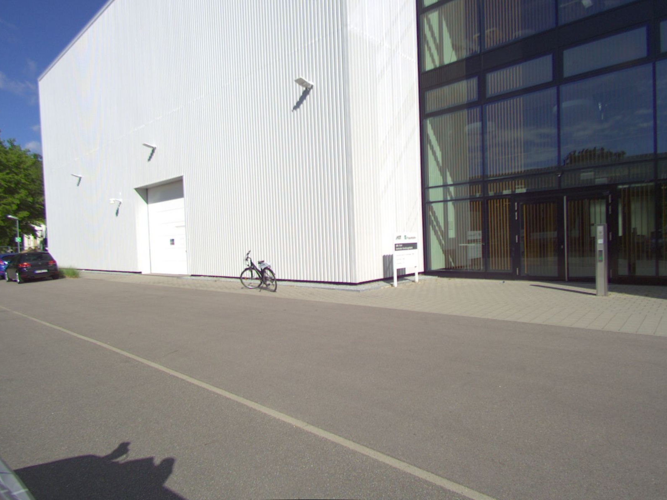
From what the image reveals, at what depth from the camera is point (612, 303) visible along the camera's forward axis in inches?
314

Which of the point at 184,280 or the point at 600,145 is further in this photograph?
the point at 184,280

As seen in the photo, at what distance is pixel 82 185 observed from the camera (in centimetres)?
2600

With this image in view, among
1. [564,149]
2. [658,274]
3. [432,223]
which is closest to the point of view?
[658,274]

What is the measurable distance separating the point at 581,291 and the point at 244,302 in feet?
25.7

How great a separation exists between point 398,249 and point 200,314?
581cm

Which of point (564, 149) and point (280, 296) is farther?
point (564, 149)

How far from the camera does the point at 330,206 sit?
12280mm

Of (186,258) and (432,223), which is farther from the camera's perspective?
(186,258)

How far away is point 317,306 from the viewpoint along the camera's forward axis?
898 cm

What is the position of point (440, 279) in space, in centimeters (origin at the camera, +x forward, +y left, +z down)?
(1325, -334, 90)

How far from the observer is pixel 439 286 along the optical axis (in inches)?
455

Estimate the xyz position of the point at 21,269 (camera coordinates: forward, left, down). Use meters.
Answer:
(19.39, 15.05, 0.91)

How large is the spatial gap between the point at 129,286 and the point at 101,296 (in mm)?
2378

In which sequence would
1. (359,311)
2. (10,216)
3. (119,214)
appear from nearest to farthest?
(359,311) → (119,214) → (10,216)

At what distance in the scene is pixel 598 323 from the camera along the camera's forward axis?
20.7ft

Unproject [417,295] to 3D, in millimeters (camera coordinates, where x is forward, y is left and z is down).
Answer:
(9935, -1985, 1041)

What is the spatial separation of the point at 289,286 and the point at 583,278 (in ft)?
26.9

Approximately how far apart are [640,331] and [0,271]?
93.3 feet

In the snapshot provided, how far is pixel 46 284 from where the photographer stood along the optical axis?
18909 mm

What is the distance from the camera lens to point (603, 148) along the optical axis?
435 inches

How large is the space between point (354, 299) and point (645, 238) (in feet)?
24.4

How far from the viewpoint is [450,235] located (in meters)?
16.2
